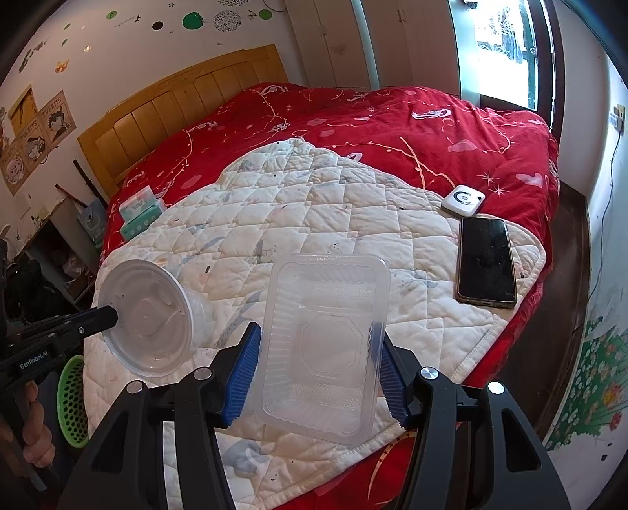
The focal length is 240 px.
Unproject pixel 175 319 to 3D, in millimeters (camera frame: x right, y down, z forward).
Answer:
(-108, 41, 165)

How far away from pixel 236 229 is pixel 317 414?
38.2 cm

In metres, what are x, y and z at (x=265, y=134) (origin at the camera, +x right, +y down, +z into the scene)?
(-0.205, -0.572, 0.919)

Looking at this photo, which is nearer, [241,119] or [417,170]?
[417,170]

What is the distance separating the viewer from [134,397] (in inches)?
2.10

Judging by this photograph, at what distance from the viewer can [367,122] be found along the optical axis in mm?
787

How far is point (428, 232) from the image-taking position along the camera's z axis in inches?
12.30

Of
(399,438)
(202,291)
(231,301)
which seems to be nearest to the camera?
(399,438)

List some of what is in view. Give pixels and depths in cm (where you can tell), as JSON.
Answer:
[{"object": "clear rectangular plastic tray", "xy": [325, 345]}, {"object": "black phone", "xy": [487, 261], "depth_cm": 24.3}]

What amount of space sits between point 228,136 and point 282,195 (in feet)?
3.13

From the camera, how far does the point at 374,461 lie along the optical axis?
0.14 m

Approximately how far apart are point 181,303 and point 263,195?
39.3 centimetres

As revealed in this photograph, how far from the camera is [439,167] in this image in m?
0.45

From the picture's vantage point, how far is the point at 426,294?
23.7 cm

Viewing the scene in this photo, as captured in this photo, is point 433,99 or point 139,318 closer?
point 139,318

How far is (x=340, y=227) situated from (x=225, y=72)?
192.4 cm

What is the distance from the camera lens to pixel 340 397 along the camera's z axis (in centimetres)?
10.5

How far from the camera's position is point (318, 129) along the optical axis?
806mm
